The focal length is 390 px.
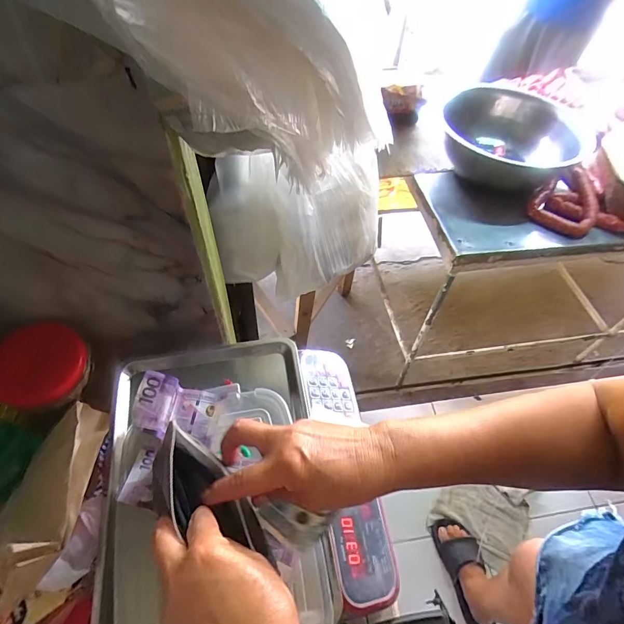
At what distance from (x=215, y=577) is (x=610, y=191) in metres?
1.22

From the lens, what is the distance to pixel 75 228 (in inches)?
14.68

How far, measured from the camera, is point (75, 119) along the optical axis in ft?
0.95

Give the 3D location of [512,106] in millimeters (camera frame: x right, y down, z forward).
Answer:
(576, -591, 1116)

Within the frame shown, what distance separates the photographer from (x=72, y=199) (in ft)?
1.13

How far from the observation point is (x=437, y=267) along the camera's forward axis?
1.89m

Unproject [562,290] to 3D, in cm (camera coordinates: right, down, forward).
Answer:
(109.0, -9.1, 168.7)

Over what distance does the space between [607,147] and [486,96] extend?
35.6cm

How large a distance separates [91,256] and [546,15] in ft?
6.87

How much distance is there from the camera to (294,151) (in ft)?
0.84

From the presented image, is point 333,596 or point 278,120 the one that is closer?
point 278,120

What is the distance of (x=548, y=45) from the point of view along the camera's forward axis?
171.1cm

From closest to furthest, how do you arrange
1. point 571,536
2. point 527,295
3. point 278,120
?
point 278,120 → point 571,536 → point 527,295

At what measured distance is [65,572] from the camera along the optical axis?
1.214 feet

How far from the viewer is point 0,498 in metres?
0.47

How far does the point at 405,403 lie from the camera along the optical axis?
136.8 centimetres

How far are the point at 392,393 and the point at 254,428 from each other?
112.7 cm

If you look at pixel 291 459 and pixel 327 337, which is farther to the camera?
pixel 327 337

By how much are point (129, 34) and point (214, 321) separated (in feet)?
1.33

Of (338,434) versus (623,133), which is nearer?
(338,434)

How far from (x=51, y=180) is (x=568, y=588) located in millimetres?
724

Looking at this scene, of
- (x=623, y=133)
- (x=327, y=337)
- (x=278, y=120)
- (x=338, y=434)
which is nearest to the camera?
(x=278, y=120)

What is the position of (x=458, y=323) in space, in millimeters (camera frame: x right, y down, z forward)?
(618, 49, 1634)
